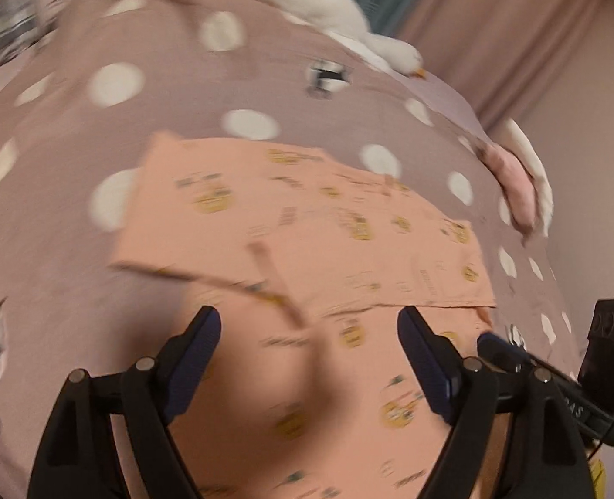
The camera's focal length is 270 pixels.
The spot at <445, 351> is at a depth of 7.8 centimetres.
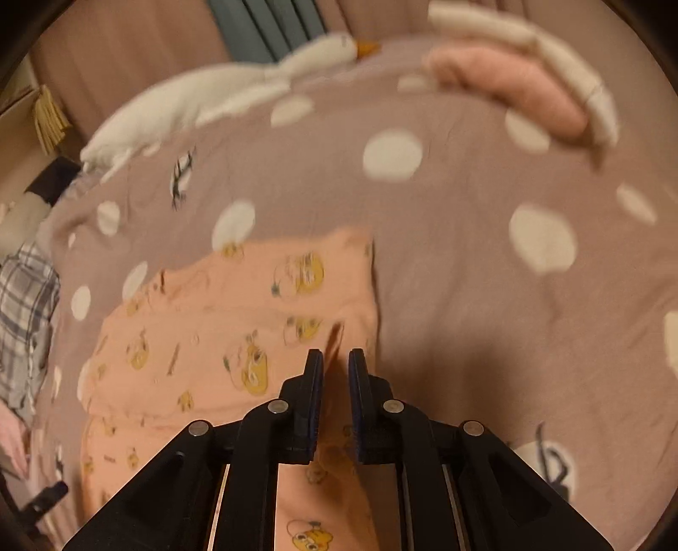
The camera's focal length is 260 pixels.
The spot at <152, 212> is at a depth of 35.7 centimetres.
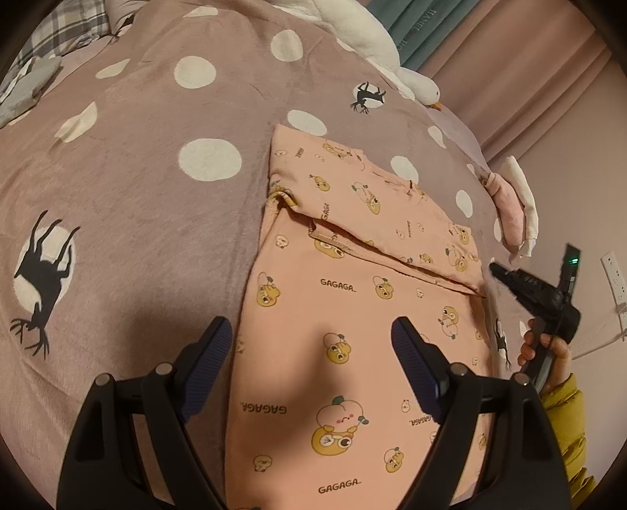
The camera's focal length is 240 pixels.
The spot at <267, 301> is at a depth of 16.6 centimetres.
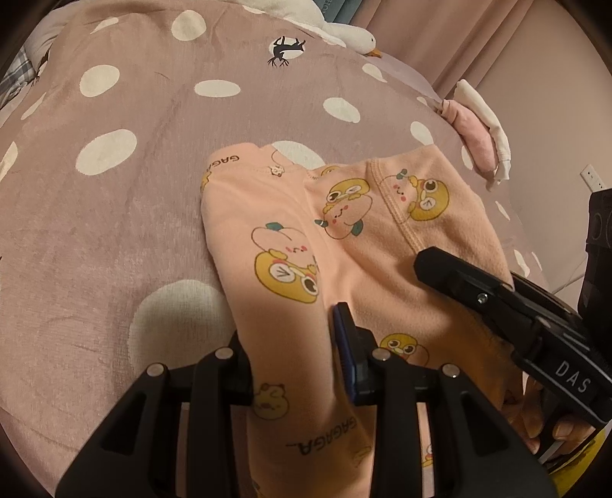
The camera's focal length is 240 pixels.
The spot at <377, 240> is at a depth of 13.3 centimetres.
